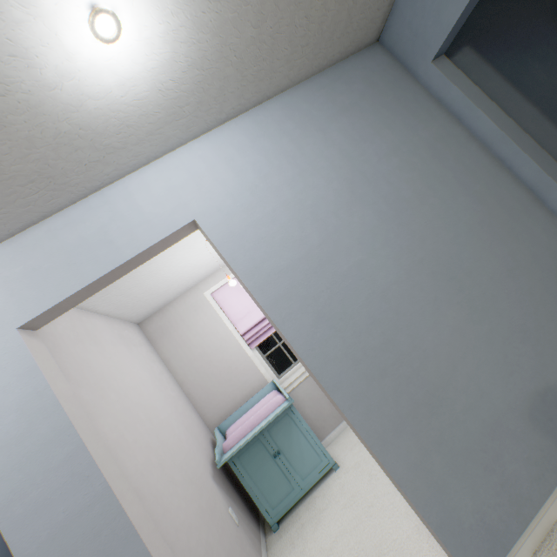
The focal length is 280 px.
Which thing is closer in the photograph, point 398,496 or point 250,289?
point 250,289

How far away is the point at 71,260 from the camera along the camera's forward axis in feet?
4.27

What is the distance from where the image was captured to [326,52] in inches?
65.0

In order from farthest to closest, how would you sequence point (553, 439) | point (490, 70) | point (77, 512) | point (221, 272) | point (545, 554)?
point (221, 272)
point (490, 70)
point (553, 439)
point (545, 554)
point (77, 512)

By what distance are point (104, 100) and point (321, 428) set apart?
351cm

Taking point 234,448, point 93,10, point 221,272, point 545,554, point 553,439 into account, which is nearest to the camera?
point 93,10

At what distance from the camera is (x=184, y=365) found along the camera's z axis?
10.9ft

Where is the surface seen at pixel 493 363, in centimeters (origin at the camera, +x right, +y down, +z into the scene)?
(107, 42, 138)

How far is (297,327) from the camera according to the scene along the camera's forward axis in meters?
1.33

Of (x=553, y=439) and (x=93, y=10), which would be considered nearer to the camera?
(x=93, y=10)

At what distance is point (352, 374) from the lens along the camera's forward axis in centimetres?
130

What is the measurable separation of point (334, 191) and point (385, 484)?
2.18 meters

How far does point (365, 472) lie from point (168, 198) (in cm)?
262

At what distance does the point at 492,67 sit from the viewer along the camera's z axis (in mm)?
1934

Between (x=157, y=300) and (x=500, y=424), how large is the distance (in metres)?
3.08

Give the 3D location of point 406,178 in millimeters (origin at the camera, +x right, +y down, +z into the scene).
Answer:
(746, -579, 1618)

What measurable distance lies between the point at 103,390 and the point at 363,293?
1.69 m

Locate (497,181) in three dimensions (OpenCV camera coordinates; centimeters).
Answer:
(132, -59, 168)

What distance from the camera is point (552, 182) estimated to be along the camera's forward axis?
1.57m

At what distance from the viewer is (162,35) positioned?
1021 millimetres

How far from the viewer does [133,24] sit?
3.08 ft

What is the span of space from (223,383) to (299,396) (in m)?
0.93
